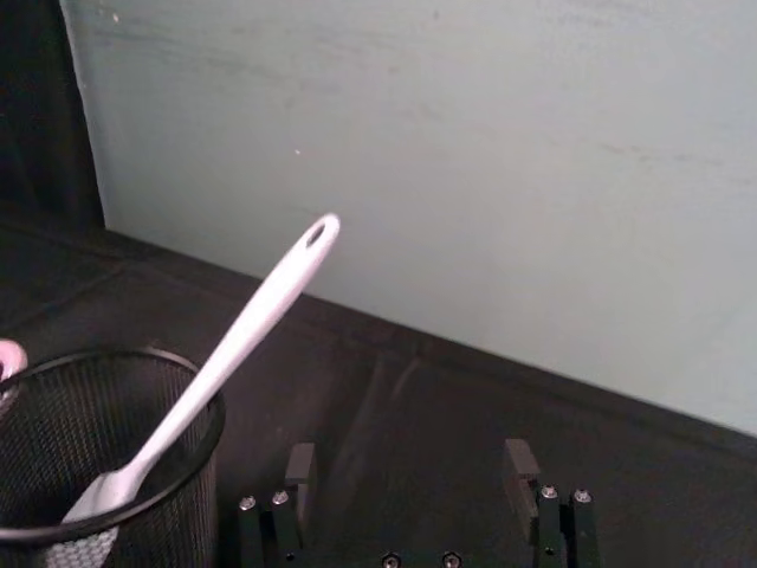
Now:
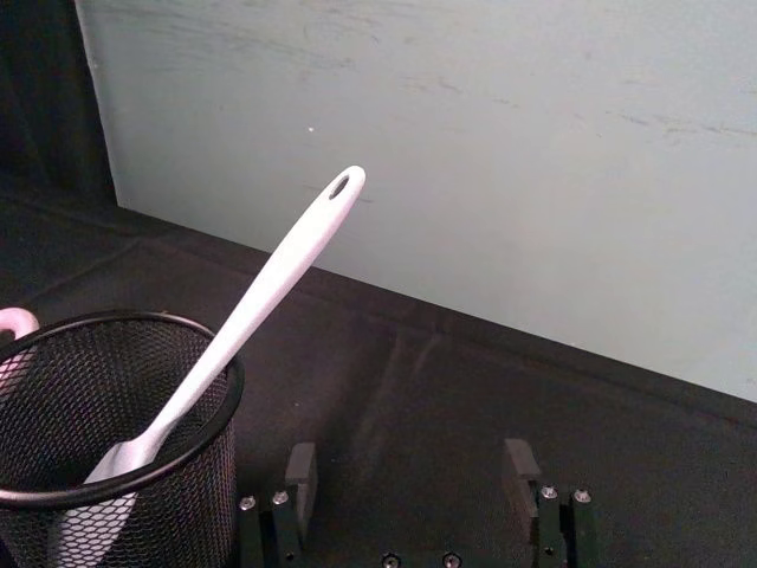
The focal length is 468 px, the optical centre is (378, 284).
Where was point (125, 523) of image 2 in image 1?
[109, 556]
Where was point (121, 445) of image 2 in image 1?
[106, 476]
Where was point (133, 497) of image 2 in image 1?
[116, 531]
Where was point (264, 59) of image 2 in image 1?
[252, 85]
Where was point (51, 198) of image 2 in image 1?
[39, 222]
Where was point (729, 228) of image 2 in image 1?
[700, 251]
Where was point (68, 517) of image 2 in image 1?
[53, 552]
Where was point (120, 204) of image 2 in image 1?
[107, 226]
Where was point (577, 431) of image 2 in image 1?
[551, 453]
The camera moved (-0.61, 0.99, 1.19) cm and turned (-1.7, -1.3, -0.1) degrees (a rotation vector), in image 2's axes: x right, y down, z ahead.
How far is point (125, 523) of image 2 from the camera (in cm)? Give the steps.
In image 1: (109, 556)
Lens distortion: small
Corrected for the turn = (109, 556) rotated by (1.7, 1.3, 0.1) degrees = (127, 534)
Shift in y = 534 - 523 = 11 px
Pixels from centre = 534 - 284 = 250 px
Depth = (focal length * move down - pixels from centre * move ahead) / shift = (468 * 0.99 - 250 * 1.19) / 11 = (463.32 - 297.5) / 11 = 165.82 / 11 = 15.1 cm
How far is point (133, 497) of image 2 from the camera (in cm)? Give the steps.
In image 1: (116, 531)
Lens distortion: small
Corrected for the turn = (116, 531) rotated by (1.7, 1.3, 0.1) degrees = (133, 510)
Shift in y = 510 - 497 = 13 px
Pixels from centre = 510 - 284 = 226 px
Depth = (focal length * move down - pixels from centre * move ahead) / shift = (468 * 0.99 - 226 * 1.19) / 13 = (463.32 - 268.94) / 13 = 194.38 / 13 = 15.0 cm
